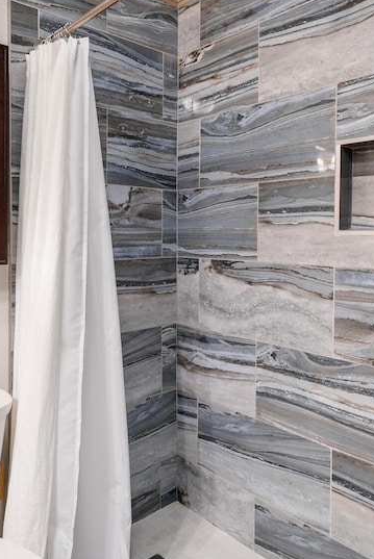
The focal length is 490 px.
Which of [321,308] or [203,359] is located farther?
[203,359]

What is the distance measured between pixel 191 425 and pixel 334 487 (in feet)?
2.32

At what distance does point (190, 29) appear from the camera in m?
2.21

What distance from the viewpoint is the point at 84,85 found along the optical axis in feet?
4.99

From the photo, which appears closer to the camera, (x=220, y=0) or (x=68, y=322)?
(x=68, y=322)

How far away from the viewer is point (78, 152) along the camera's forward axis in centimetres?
154

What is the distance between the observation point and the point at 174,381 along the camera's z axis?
240 centimetres

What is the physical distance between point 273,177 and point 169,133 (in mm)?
597

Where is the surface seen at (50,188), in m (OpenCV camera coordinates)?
(-0.44, -0.29, 1.52)

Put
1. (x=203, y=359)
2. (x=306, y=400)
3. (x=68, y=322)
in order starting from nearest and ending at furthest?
(x=68, y=322)
(x=306, y=400)
(x=203, y=359)

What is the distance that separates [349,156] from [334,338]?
0.65 metres

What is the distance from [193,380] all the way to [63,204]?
1.15 m

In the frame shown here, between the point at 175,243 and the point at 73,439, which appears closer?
the point at 73,439

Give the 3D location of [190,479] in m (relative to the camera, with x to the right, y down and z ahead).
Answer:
(0.00, 0.92, 2.40)

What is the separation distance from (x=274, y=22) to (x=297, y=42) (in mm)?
149

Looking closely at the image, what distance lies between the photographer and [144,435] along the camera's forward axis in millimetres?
2270

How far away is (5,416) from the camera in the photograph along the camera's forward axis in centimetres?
154

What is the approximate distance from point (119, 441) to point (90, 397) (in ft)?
0.63

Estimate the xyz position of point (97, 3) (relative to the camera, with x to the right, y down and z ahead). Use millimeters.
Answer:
(-374, -1157, 1930)

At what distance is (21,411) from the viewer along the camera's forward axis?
157 cm

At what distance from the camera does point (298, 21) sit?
1812 mm

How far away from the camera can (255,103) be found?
6.51ft

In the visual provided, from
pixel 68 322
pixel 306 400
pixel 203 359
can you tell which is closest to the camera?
pixel 68 322
